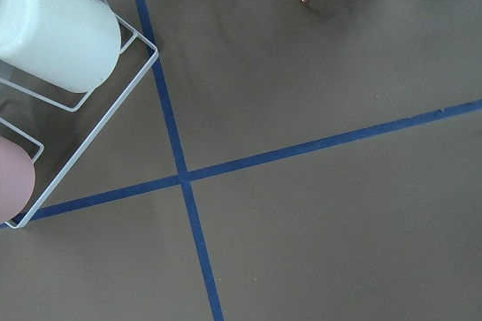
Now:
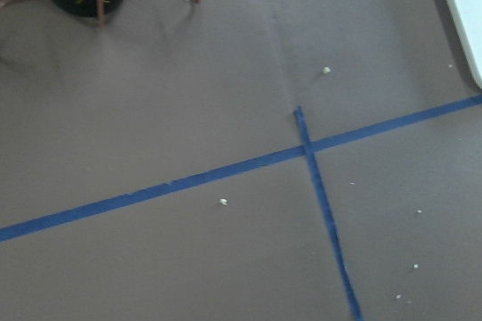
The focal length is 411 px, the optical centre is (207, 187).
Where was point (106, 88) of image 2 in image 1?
[391, 29]
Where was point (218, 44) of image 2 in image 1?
out of view
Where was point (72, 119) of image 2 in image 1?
[364, 56]
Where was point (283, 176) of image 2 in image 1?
out of view
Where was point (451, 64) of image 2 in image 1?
out of view
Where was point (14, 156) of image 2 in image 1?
[321, 86]
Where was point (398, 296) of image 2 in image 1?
out of view
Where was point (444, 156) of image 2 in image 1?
out of view
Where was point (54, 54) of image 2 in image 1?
[350, 2]
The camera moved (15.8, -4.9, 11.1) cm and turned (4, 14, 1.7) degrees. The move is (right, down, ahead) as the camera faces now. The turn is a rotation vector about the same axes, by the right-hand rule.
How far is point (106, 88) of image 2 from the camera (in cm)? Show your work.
Match in image 1: (391, 29)
Lens distortion: small
Corrected for the turn = (391, 29) rotated by (-4, -14, -1.7) degrees = (274, 68)
Disparity in x = 274 − 106 = 168 px
Pixels from centre = 274 − 207 = 67 px
Depth = (focal length × move right − pixels from centre × move ahead) / disparity = (411 × 15.8 − 67 × 11.1) / 168 = (6493.8 − 743.7) / 168 = 5750.1 / 168 = 34.2 cm
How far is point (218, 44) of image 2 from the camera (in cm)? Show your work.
Match in image 1: out of view, so can't triangulate
Depth ≈ 37.3 cm
